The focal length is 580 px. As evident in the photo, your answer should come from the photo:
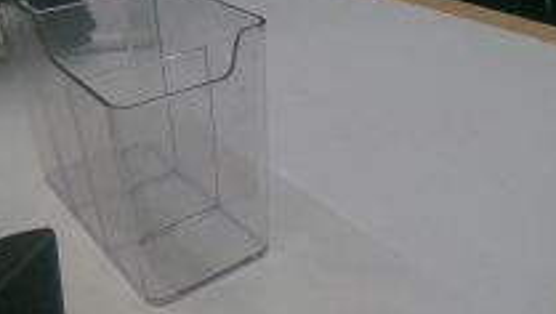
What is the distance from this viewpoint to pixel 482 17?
0.60 metres

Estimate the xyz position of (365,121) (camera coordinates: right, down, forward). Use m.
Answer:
(0.054, -0.021, 0.364)

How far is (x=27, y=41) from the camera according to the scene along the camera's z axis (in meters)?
0.23

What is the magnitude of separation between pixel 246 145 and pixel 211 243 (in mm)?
43

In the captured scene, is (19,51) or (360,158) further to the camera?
(360,158)

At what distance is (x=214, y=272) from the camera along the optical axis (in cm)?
23.6

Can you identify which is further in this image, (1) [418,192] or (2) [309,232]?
(1) [418,192]

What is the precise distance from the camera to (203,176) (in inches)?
8.21

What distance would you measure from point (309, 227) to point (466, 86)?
19.8 cm

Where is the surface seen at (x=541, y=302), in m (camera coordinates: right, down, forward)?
(0.104, 0.058, 0.228)

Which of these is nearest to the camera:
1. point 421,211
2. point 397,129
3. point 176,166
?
point 176,166

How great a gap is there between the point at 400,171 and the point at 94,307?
0.17 meters

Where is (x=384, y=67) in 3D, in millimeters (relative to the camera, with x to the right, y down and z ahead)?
(78, -64, 437)

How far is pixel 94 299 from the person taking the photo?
0.746 ft

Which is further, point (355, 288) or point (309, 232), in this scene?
point (309, 232)

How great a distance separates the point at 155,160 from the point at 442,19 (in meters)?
0.41

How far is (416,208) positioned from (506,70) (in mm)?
199

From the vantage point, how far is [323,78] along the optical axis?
1.384ft

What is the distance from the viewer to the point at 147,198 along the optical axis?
19.9cm

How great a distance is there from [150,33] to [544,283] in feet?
0.67

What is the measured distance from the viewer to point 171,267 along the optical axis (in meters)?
0.22

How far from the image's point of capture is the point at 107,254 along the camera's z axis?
0.24 m

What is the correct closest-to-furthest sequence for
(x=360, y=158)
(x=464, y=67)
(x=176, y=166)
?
1. (x=176, y=166)
2. (x=360, y=158)
3. (x=464, y=67)
